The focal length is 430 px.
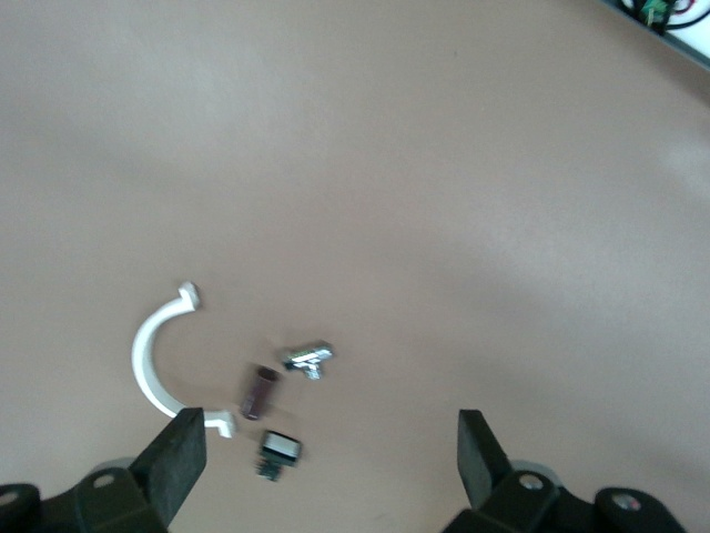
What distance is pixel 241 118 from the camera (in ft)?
1.570

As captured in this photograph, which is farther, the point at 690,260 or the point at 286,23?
the point at 690,260

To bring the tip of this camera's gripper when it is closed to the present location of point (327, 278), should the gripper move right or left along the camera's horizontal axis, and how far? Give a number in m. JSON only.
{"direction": "left", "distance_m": 0.027}

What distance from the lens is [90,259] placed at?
1.675 ft

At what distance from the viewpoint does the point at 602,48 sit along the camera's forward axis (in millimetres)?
468

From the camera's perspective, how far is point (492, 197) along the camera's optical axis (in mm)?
503

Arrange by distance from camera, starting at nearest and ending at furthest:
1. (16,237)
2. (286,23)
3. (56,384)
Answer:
1. (286,23)
2. (16,237)
3. (56,384)

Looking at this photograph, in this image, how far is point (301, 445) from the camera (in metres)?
0.571

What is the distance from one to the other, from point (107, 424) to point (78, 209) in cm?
28.1

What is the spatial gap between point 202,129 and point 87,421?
40.6cm

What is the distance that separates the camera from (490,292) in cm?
52.9

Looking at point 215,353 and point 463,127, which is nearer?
point 463,127

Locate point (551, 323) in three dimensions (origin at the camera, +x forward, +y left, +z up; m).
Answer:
(0.540, -0.244, -0.066)

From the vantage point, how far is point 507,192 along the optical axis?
0.502 meters

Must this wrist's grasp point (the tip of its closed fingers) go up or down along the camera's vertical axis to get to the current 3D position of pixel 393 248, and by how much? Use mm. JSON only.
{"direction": "up", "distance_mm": 90}

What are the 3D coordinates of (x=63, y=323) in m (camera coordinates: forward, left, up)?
(0.528, 0.365, -0.065)

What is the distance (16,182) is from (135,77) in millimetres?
187

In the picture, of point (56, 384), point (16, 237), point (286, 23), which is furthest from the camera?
point (56, 384)

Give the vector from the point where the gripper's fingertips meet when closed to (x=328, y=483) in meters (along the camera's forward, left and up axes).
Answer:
(0.421, 0.030, -0.228)

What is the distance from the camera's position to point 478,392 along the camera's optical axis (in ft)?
1.835

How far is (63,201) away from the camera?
495 mm

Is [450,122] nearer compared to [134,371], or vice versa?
[450,122]

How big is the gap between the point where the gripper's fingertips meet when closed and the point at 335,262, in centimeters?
36.1

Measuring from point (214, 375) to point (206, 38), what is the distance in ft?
1.294

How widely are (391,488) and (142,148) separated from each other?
0.535 metres

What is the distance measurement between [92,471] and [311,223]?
17.71 inches

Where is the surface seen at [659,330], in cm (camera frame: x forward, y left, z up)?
(54.5, -38.5, -7.6)
